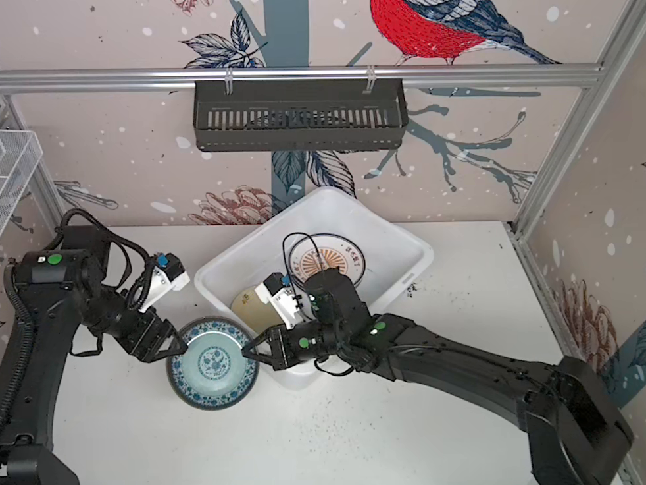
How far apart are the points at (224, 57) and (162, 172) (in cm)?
32.0
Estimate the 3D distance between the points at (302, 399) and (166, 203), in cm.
60.9
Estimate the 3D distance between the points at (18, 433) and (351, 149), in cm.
91.1
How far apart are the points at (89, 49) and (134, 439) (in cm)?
75.8
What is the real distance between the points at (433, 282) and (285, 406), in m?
0.468
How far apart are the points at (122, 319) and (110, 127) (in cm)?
57.0
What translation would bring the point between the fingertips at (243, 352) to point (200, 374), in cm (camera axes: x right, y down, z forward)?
-7.1, 3.5, -1.1
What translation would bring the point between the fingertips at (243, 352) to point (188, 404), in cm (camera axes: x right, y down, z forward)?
-8.6, 7.8, -3.6
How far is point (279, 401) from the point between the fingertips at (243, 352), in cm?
19.2
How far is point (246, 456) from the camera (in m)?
0.874
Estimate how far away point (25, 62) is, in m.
0.942
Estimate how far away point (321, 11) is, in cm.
88.7
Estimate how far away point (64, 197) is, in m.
1.204
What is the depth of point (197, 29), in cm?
90.3
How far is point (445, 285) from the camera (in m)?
1.131
